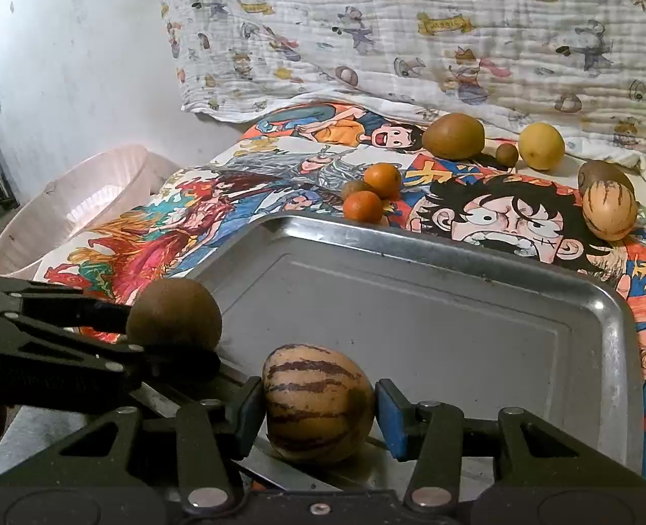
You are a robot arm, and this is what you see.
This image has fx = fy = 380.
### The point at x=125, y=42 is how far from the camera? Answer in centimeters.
75.8

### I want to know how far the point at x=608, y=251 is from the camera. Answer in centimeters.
26.0

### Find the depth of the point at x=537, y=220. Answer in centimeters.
30.1

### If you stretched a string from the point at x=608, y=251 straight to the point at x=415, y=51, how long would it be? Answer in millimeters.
343

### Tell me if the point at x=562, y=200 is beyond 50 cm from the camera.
No.

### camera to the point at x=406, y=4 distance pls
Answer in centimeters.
40.2

